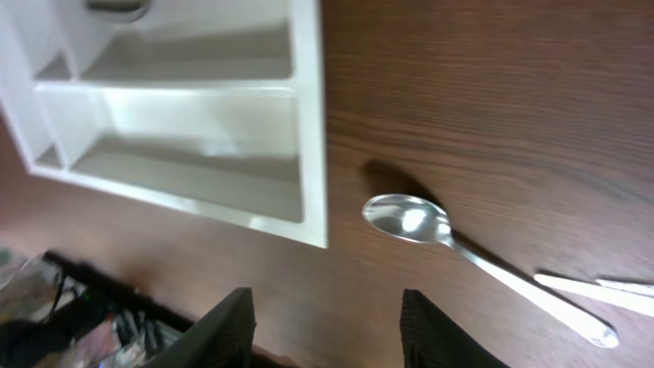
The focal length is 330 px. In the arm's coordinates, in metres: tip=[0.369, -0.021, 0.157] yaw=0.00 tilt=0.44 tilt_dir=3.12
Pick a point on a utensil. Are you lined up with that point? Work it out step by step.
Utensil: at (405, 216)
Going straight down, the gripper lands at: (426, 145)
Gap right in the image ≈ -0.006 m
Gap up in the image ≈ -0.053 m
Image right, in the arm's axes = (cos(yaw), sin(yaw)) = (cos(0.00), sin(0.00)) = (1.000, 0.000)
Image up, in the arm's axes = (-sin(yaw), cos(yaw)) = (0.000, 1.000)
Move = gap right · image right + gap up · image up = -0.006 · (1.000, 0.000) + (-0.053) · (0.000, 1.000) = (-0.006, -0.053) m
Target = tip + move = (0.369, -0.021) + (-0.006, -0.053) = (0.363, -0.074) m
Length of the move = √((-0.006)² + (-0.053)²) = 0.053 m
Lined up (within 0.02 m)? 0.053 ≥ 0.02, so no
